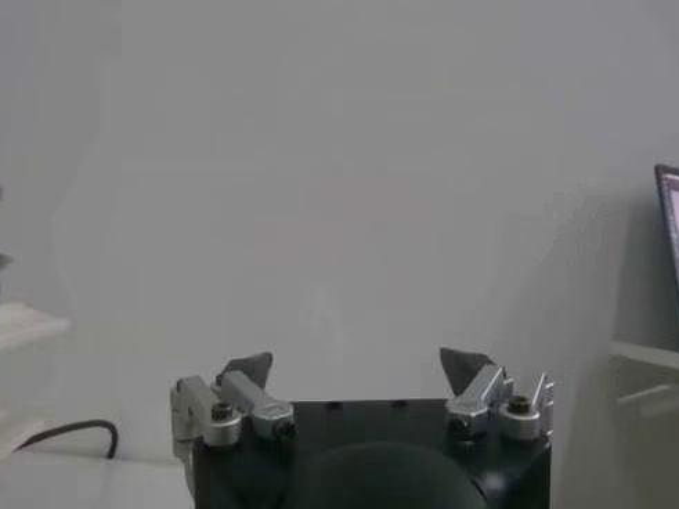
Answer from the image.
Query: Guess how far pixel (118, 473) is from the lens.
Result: 47.7 cm
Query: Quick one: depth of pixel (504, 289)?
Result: 66.3 cm
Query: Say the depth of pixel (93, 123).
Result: 55.9 cm
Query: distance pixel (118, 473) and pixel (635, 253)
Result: 77.6 cm
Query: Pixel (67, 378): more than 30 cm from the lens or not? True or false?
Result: true
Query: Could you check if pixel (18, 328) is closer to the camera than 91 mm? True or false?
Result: false
